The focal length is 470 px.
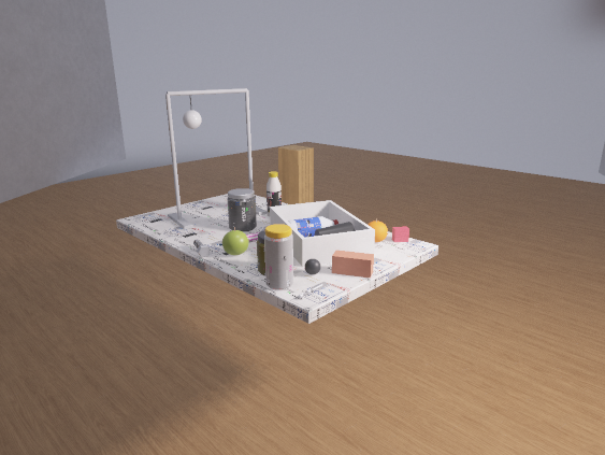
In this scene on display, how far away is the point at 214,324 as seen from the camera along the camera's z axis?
225.2 centimetres

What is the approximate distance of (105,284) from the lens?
2672 millimetres

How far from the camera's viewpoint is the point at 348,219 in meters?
1.363

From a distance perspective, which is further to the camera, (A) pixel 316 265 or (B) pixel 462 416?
(B) pixel 462 416

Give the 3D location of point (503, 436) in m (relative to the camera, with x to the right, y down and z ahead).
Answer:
(0.664, 0.689, 1.565)

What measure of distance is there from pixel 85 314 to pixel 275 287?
1.666 meters

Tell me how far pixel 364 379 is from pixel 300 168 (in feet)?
4.893

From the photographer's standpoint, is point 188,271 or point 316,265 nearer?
point 316,265

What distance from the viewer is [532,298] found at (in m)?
2.478

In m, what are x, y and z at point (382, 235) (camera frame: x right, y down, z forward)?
(0.222, 0.021, 1.327)

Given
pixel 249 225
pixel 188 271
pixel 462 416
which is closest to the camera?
pixel 249 225

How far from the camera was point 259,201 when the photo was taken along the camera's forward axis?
5.800 ft

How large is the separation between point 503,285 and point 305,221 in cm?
171.1

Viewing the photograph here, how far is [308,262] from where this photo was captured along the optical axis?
1.133m

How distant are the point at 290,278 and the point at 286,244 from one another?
8.5 cm

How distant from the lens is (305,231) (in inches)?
53.07

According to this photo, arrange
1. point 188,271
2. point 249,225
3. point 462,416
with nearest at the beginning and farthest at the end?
point 249,225 < point 462,416 < point 188,271

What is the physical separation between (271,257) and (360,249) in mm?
291

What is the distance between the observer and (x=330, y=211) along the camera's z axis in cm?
148.9

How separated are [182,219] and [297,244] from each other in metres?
0.492

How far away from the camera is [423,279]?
2709 mm

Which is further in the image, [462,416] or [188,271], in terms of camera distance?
[188,271]

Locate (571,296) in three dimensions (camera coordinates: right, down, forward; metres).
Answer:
(1.409, 0.361, 2.498)
